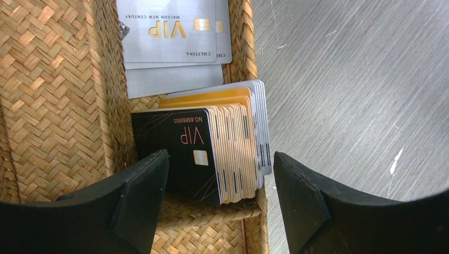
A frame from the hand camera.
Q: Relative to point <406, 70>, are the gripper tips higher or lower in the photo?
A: lower
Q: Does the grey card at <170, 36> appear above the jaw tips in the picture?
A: yes
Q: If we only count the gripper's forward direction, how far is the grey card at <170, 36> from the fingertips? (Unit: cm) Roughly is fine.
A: 8
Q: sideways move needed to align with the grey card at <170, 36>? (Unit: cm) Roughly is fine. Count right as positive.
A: -4
